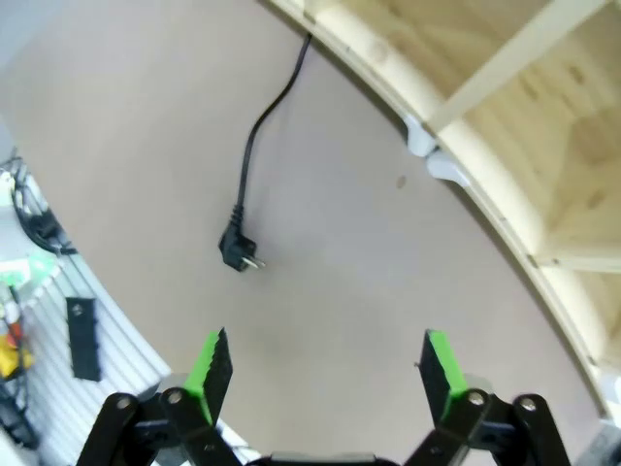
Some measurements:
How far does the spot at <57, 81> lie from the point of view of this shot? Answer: 38.7 cm
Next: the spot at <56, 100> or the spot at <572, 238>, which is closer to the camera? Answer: the spot at <572, 238>
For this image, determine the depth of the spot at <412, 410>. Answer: 39.7 cm
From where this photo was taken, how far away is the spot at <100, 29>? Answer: 39.2 cm
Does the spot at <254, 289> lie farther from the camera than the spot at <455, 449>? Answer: yep
